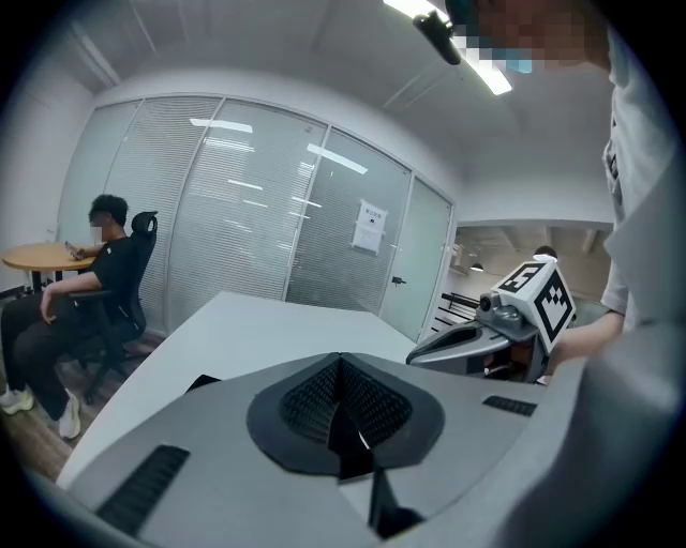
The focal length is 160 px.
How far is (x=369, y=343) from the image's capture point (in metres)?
0.674

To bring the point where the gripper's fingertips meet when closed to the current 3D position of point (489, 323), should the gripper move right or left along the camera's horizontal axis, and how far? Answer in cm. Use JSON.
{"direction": "right", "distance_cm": 16.1}

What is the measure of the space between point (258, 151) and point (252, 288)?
1191mm

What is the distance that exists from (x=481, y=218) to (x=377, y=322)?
2308 millimetres

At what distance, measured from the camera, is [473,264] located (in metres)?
3.228

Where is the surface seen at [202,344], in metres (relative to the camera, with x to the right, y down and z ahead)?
(-0.404, 0.200, 0.359)

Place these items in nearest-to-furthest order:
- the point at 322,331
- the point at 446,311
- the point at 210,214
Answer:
the point at 322,331 → the point at 210,214 → the point at 446,311

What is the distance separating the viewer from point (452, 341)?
175 millimetres

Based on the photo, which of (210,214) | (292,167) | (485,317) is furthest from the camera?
(292,167)

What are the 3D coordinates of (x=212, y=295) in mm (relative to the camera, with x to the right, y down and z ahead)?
(-1097, 180, 1151)

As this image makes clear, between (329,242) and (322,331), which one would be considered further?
(329,242)

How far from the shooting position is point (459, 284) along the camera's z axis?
3.614 meters

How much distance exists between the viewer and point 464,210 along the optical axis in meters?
2.119

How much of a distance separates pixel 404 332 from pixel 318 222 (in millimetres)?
1793

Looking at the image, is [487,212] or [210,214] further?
[487,212]

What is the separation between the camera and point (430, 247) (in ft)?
6.656

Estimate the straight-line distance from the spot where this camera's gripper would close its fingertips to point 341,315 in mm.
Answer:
881

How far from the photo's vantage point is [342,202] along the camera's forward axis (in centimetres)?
145.5

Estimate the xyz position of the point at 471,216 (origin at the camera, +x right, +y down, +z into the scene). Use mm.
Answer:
(1943, -884, 2023)

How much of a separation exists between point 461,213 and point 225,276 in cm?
317.4

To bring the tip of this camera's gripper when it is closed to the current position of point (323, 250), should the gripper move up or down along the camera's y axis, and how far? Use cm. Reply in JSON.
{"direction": "up", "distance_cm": 26.9}

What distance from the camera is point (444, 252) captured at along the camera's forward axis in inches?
84.37

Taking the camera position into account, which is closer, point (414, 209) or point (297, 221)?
point (297, 221)

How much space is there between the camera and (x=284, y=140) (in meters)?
1.165

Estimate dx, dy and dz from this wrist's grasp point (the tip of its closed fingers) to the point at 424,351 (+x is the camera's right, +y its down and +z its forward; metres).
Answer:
(0.081, 0.031, 0.047)

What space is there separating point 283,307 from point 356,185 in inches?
51.82

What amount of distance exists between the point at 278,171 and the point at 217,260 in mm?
904
